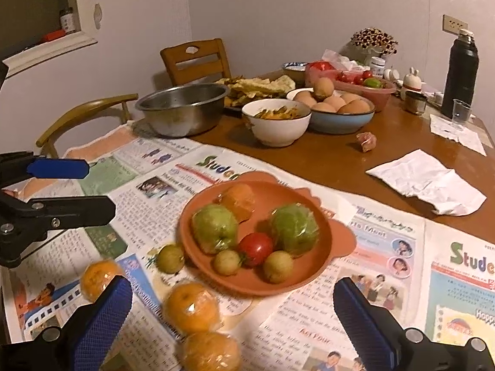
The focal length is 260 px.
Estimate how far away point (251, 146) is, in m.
0.430
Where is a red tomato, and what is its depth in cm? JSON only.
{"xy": [255, 246], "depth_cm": 22.2}
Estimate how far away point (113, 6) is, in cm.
83.9
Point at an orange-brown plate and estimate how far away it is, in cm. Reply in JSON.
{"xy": [336, 238], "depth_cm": 22.2}
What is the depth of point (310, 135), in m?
0.453
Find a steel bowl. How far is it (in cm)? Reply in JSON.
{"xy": [184, 111], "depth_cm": 42.2}
